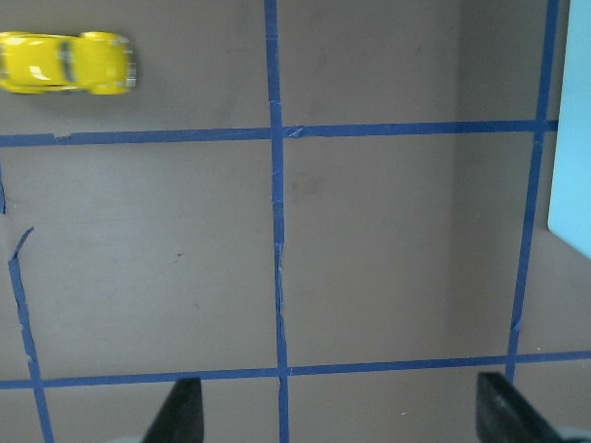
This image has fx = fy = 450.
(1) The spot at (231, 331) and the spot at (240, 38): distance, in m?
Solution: 0.272 m.
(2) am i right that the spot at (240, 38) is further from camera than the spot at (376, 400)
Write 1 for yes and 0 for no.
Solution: 0
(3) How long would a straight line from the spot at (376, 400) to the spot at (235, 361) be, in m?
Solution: 0.155 m.
